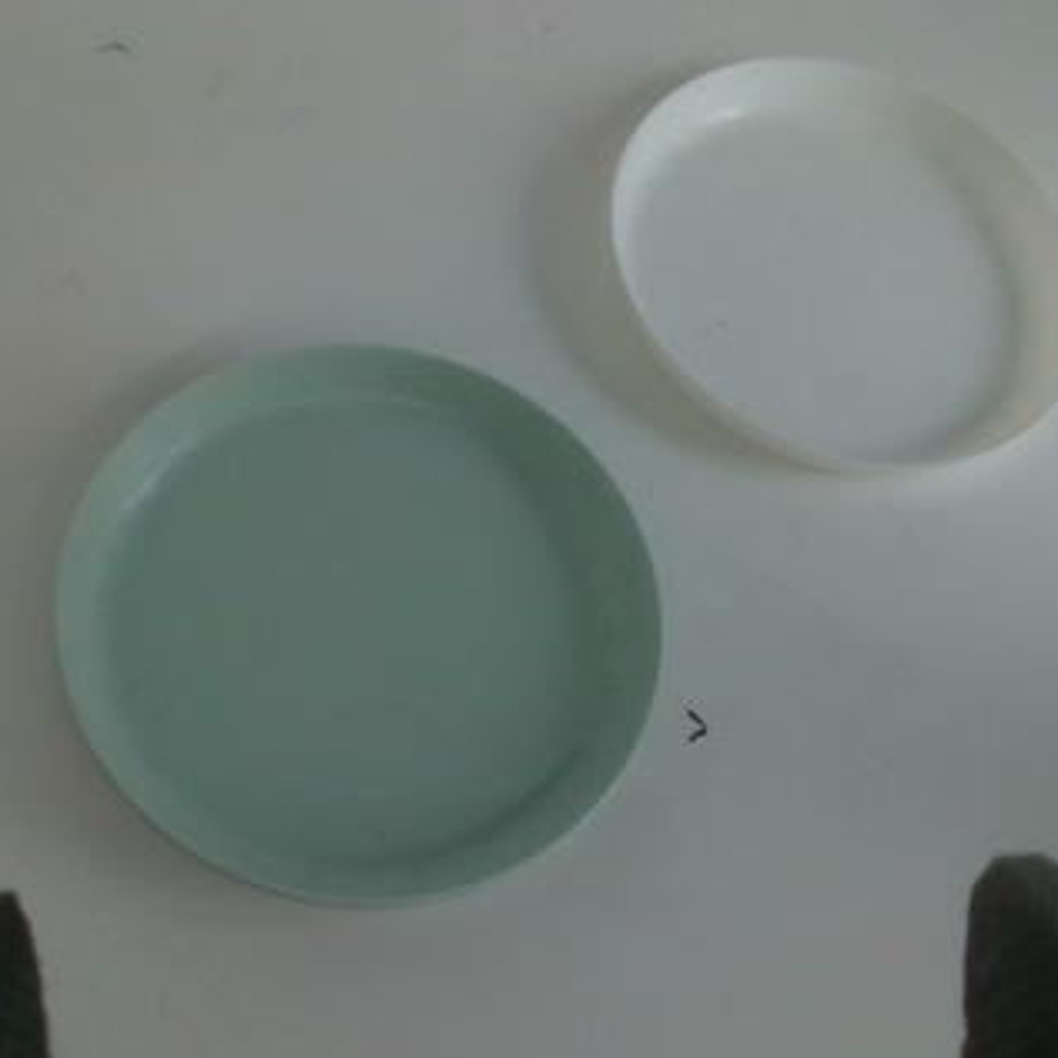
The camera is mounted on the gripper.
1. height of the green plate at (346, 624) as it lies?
approximately 0.018 m
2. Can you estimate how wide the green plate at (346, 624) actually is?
approximately 0.189 m
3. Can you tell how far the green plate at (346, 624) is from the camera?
approximately 0.492 m
